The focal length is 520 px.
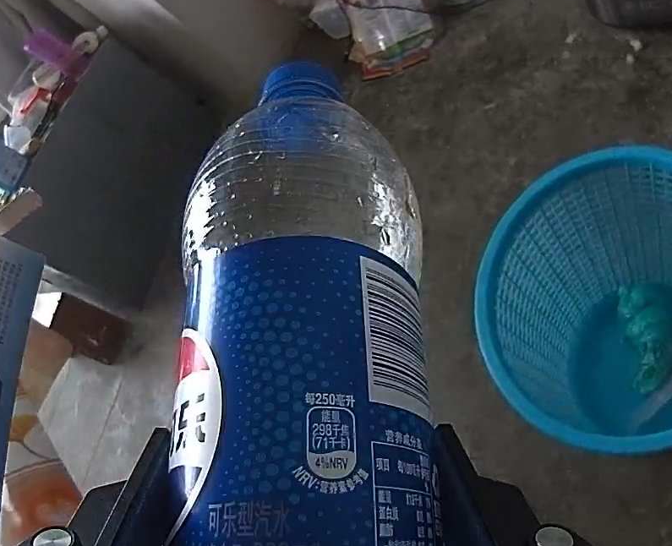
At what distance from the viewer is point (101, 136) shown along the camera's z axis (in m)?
1.084

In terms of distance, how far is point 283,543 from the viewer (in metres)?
0.078

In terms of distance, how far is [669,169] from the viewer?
0.367 meters

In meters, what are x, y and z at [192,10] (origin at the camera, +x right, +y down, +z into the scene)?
(-0.337, -0.642, 1.108)

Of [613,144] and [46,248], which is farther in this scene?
[46,248]

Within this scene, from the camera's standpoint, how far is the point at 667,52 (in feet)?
2.071

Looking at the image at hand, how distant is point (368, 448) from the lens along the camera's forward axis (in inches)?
3.51

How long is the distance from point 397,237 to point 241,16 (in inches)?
50.19

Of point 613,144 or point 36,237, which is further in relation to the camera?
point 36,237

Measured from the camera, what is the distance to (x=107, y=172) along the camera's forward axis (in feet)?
3.614

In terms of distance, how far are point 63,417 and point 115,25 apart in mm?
1066

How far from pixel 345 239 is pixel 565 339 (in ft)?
1.571

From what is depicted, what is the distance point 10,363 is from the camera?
0.151 metres

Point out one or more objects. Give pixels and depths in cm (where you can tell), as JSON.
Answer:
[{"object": "crumpled green scrap", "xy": [646, 336], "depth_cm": 46.4}, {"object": "round blue plastic mesh wastebasket", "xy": [515, 298]}]

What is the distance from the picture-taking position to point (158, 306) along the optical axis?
1.138 m

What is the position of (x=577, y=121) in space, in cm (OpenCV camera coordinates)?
(35.8, -22.8, 68.6)

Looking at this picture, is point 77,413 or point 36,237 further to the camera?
point 77,413

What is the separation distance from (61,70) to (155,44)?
0.892 feet
